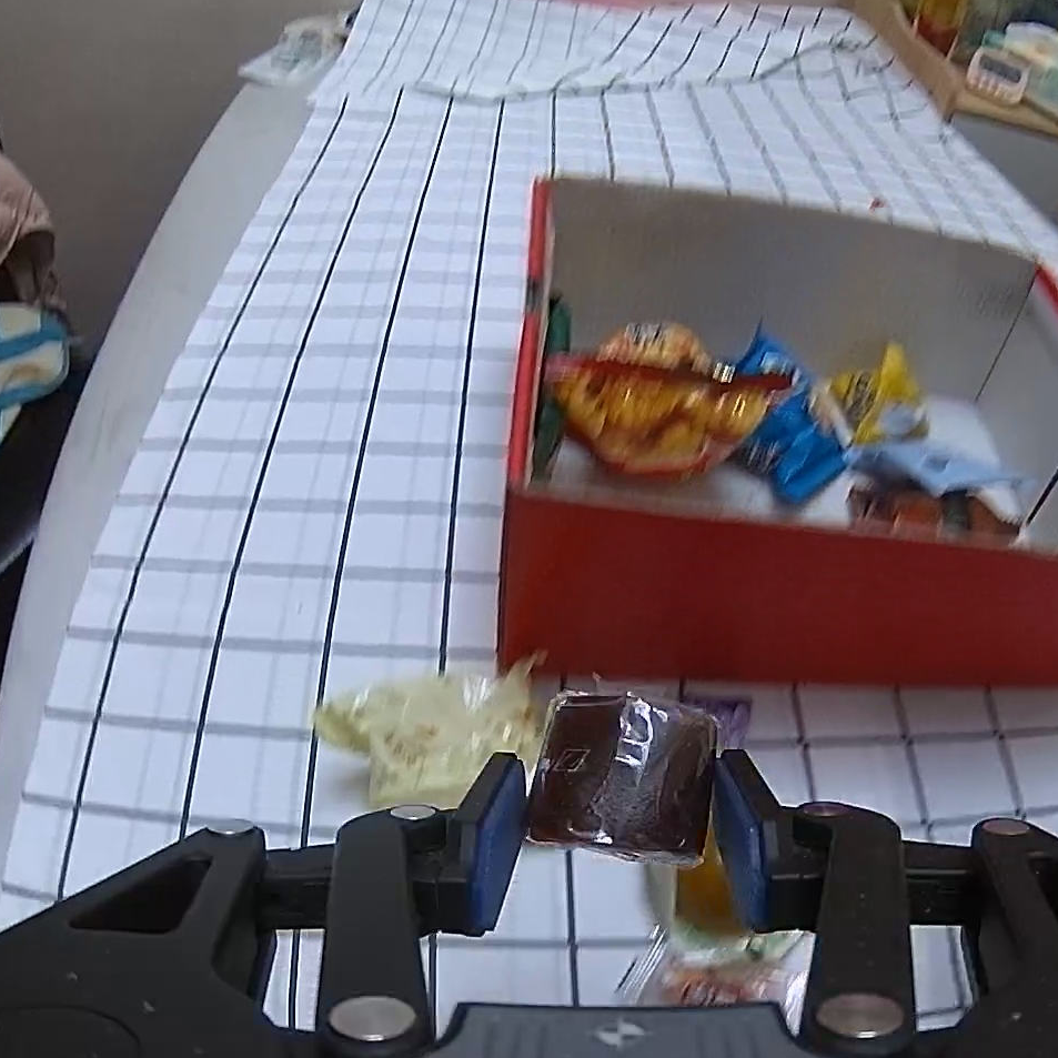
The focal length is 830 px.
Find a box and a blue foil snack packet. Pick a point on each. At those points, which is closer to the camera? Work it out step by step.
Box: at (696, 578), depth ≈ 27.1 cm
Blue foil snack packet: at (795, 447), depth ≈ 38.5 cm
Comparison: 27.1 < 38.5
Closer: box
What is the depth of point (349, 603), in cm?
33.5
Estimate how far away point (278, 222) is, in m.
0.51
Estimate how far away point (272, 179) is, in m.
0.55
